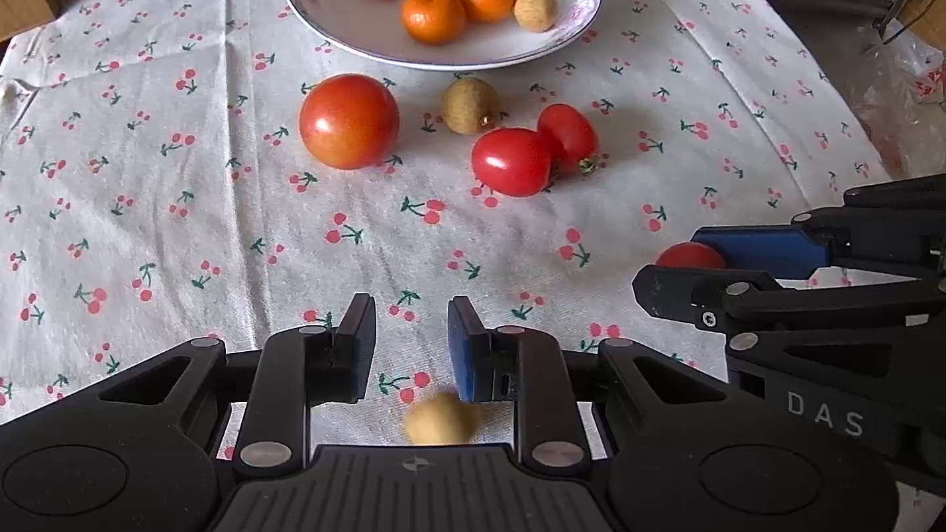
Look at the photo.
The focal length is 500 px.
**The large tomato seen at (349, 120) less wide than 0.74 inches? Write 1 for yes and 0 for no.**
0

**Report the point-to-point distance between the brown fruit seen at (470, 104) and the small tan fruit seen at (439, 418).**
5.2 inches

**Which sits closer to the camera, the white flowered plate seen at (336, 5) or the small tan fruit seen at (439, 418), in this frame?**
The small tan fruit

